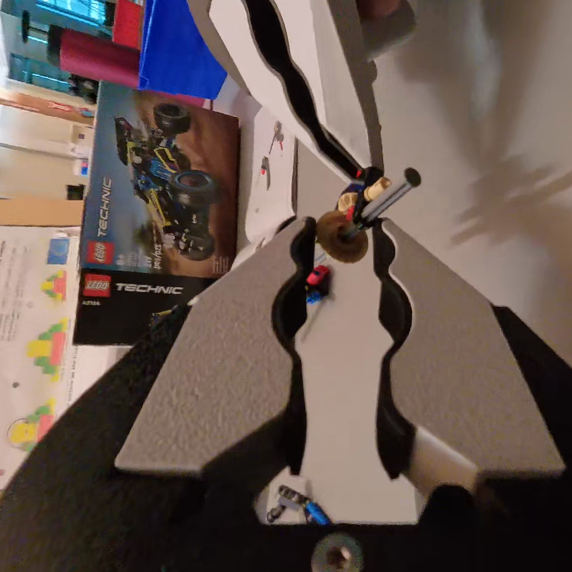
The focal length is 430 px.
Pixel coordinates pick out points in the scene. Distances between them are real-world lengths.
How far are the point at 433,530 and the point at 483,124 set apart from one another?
0.160 m

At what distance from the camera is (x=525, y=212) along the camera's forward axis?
0.142 metres

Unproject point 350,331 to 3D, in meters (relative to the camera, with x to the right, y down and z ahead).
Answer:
(0.039, 0.026, 0.246)

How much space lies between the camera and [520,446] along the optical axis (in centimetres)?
6.4

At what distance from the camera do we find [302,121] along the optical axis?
0.509 ft

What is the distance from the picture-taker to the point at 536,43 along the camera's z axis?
14.2cm

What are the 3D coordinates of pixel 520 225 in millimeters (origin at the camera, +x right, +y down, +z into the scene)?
(86, -22, 143)

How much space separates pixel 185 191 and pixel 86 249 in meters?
0.108

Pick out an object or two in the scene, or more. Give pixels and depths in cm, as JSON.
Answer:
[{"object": "set box", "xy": [163, 200], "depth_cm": 44.5}, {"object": "assembly", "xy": [361, 200], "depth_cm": 13.6}]

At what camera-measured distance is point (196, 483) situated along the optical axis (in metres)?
0.066

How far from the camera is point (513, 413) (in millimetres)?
69

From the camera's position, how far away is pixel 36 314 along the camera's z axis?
0.518 meters

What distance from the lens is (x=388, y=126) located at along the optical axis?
0.226 m

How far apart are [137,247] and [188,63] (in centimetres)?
27.5
